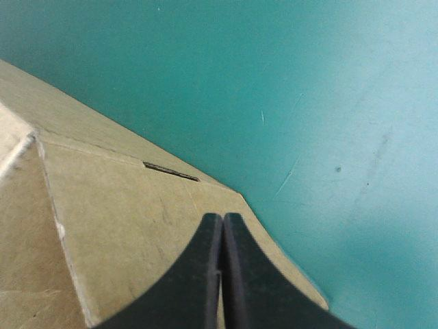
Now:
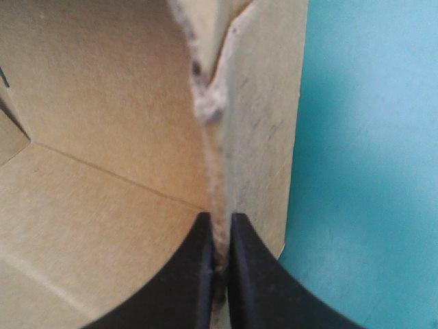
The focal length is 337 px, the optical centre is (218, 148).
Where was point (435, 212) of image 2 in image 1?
[333, 98]
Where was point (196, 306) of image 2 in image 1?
on the gripper
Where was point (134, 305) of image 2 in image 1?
on the gripper
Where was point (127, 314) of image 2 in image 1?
on the gripper
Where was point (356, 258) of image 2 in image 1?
[276, 141]
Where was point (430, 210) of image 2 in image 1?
[329, 96]
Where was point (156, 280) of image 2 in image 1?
on the gripper
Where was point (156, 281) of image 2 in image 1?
on the gripper
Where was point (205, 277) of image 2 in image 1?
on the gripper
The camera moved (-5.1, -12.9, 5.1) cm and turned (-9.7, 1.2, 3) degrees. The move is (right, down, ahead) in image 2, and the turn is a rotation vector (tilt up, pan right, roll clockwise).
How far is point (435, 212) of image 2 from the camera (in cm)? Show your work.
Match in image 1: (333, 98)
Lens distortion: small
Without the rotation = (333, 98) rotated by (9.7, -1.2, -3) degrees = (325, 32)
Parallax in y = 32 - 212 = -180 px
Pixels from centre = 32 - 148 = -116 px
Depth = (focal length * move down - pixels from centre * move ahead) / parallax = (337 * (-12.9) - (-116) * 5.1) / (-180) = (-4347.3 - (-591.6)) / (-180) = -3755.7 / (-180) = 20.9 cm
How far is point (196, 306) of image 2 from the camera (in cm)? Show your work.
Match in image 1: it moves with the camera, so can't triangulate
Depth: about 6.6 cm
